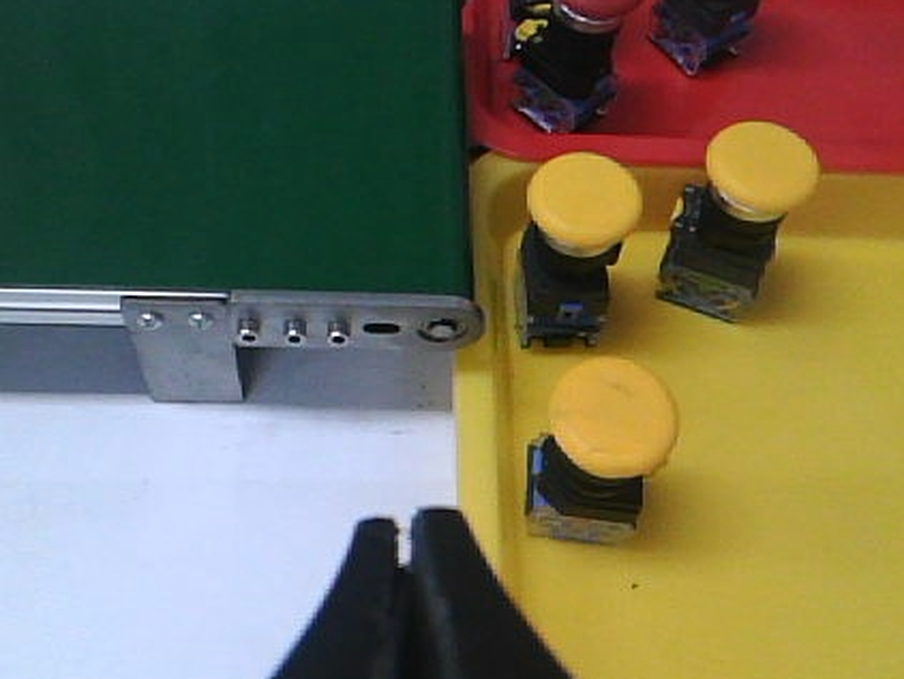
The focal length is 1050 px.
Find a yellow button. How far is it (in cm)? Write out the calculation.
Position in the image: (613, 414)
Edges: (549, 418), (675, 418)
Size in pixels = 675 - 549 = 126 px
True size ~ 3.6 cm
Depth = focal length * true size / size in pixels = 1050 * 3.6 / 126 = 30.0 cm
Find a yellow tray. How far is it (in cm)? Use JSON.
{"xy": [842, 624], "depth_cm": 34.9}
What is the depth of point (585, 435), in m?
0.301
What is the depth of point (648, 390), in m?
0.308
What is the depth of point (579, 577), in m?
0.355
